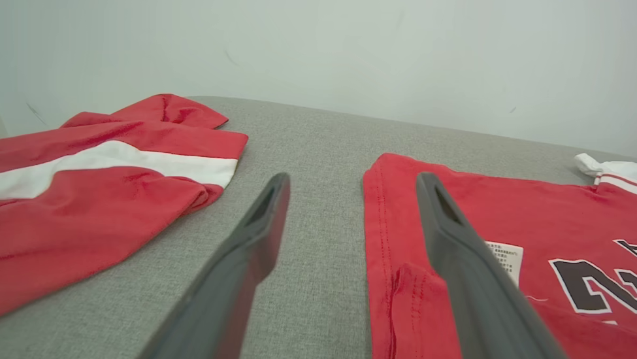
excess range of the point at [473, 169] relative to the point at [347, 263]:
10.5 centimetres
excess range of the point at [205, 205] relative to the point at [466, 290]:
18.5 centimetres
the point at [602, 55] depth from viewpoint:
49.8 centimetres
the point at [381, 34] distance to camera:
53.4 centimetres
